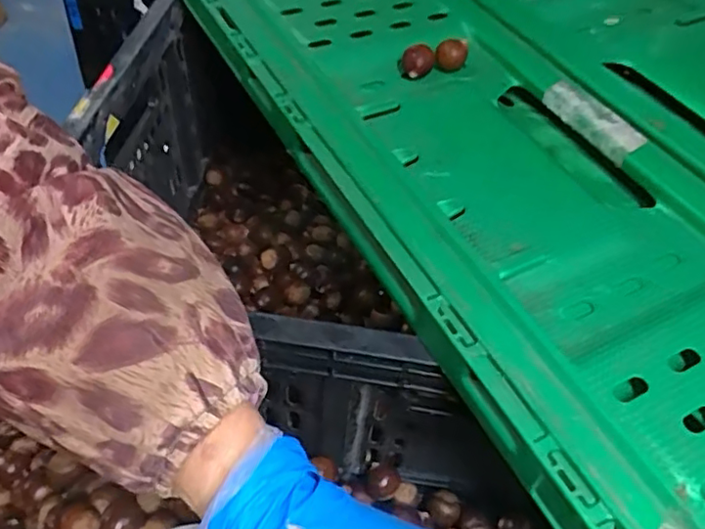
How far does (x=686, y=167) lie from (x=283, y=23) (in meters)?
0.279

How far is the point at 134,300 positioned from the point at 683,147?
339mm

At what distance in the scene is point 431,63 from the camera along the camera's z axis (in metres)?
0.409

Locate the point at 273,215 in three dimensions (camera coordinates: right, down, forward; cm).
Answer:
(-7.8, -4.8, 60.7)

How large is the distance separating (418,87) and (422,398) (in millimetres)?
202

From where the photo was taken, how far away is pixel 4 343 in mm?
215

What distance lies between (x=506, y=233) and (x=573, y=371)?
8.3 centimetres

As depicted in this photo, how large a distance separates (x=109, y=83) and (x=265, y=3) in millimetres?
125

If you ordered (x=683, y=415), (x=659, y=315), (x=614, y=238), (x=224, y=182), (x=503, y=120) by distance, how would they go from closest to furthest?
(x=683, y=415) < (x=659, y=315) < (x=614, y=238) < (x=503, y=120) < (x=224, y=182)

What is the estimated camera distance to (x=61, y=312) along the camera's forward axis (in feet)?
0.734

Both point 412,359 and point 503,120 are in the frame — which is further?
point 503,120

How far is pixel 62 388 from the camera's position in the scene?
213mm

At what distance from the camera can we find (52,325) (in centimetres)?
22.1

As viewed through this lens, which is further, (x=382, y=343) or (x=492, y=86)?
(x=492, y=86)

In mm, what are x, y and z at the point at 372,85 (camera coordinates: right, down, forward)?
(13, -119, 411)

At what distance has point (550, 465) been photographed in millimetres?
243

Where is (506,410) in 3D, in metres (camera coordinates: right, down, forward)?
(0.065, 0.061, 0.260)

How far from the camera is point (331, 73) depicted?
403 mm

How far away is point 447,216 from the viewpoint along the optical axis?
1.073 feet

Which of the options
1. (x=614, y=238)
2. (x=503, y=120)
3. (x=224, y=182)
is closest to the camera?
(x=614, y=238)

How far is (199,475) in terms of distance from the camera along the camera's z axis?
0.224 metres

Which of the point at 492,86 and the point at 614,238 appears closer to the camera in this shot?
the point at 614,238

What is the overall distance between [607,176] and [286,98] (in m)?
0.204
